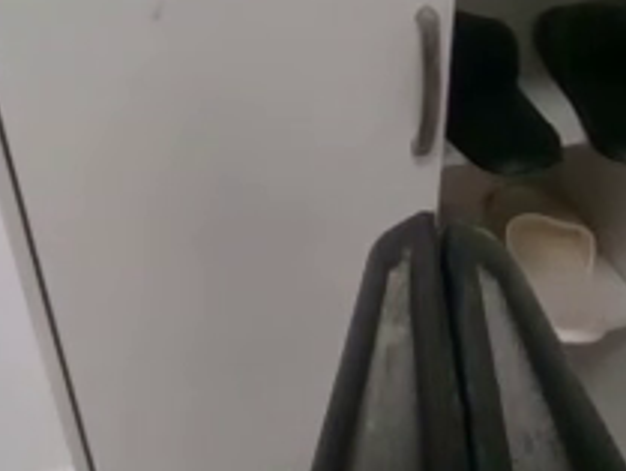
**Estimate depth: the cabinet seen at (214, 130). Measure in mm. Answer in JSON.**
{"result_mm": 530}

**Depth estimate for point (271, 73), please. Measure in mm. Answer in JSON.**
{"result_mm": 521}

**point (588, 226) further than 670 millimeters from cam
Answer in JSON.**
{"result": true}

**Depth-wise, which is further back, point (106, 34) or point (244, 394)? Answer in JSON.**
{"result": "point (244, 394)"}

